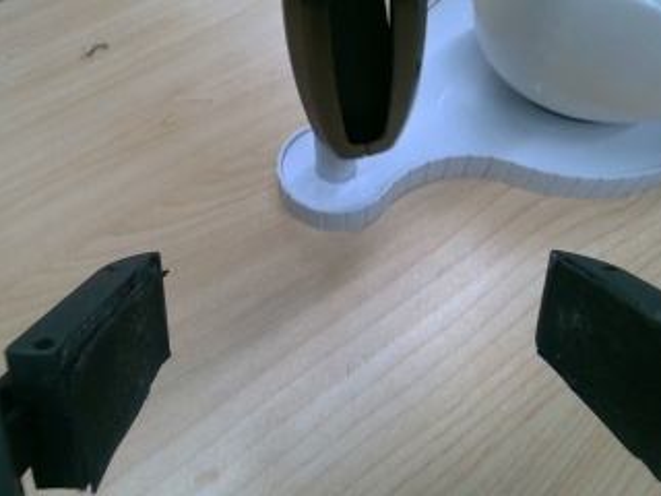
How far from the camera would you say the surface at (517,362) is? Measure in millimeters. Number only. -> 186
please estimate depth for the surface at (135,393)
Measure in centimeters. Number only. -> 8.2
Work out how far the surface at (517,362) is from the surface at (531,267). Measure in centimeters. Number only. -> 4.6
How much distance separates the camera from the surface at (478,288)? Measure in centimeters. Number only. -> 20.2
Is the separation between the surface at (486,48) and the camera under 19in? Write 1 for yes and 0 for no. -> 1
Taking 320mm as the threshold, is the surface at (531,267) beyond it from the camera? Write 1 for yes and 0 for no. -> 0
